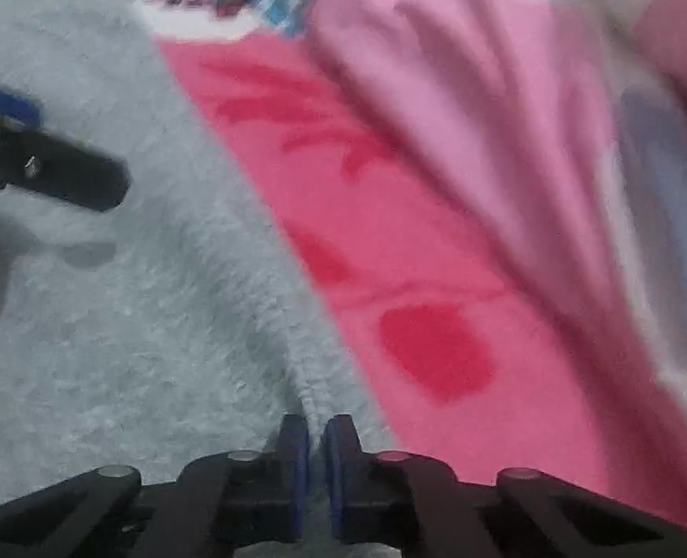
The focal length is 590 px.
> Estimate the real-world distance between the spot at pixel (x=76, y=244) and the spot at pixel (x=658, y=445).
A. 0.232 metres
B. 0.338 metres
A. 0.232 metres
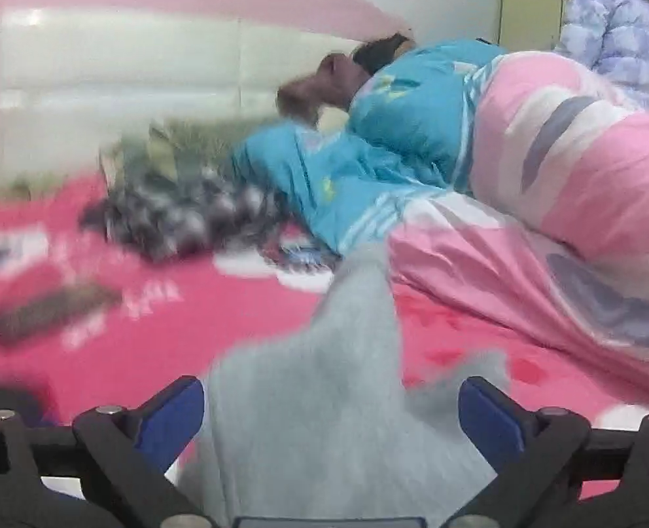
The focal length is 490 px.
> Estimate the real-world distance between the spot at pixel (x=262, y=220) and the spot at pixel (x=141, y=271).
A. 0.208 metres
B. 0.440 metres
C. 0.302 metres
A. 0.208 metres
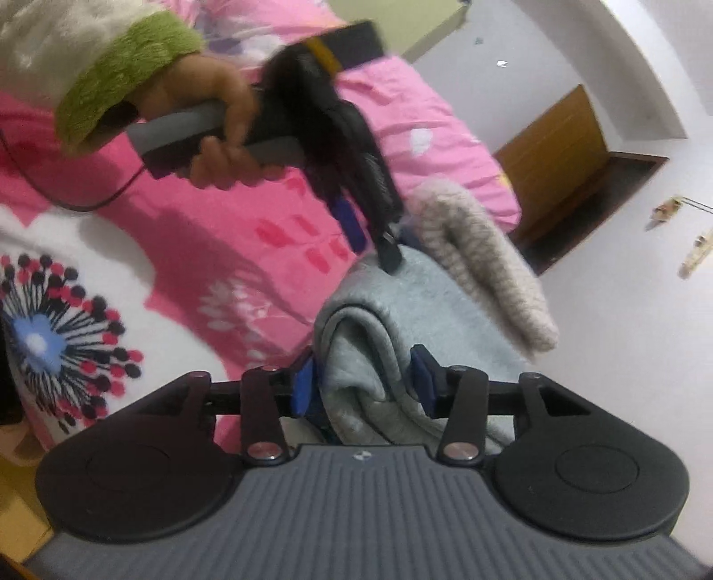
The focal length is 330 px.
> Estimate the real-world distance between the spot at pixel (x=196, y=354) and the spot at pixel (x=288, y=72).
A. 0.415 metres
B. 0.195 metres
B. 0.195 metres
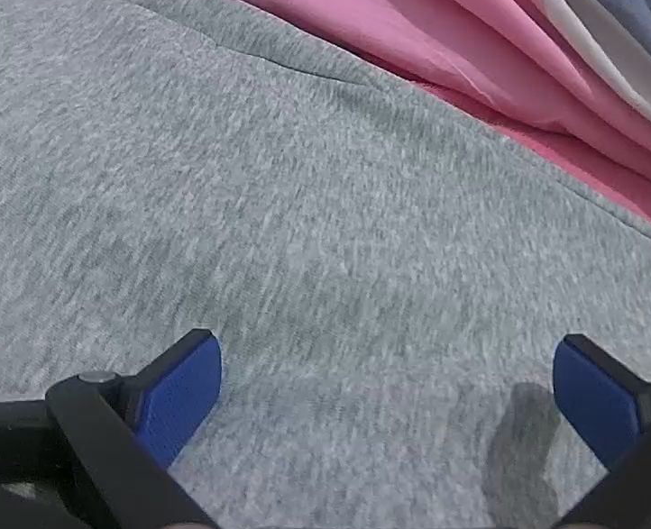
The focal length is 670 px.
> Estimate the real-world distance between the spot at pixel (x=477, y=96) and the spot at pixel (x=577, y=280).
A. 0.081 metres
B. 0.053 metres
C. 0.034 metres
D. 0.125 metres
D. 0.125 metres
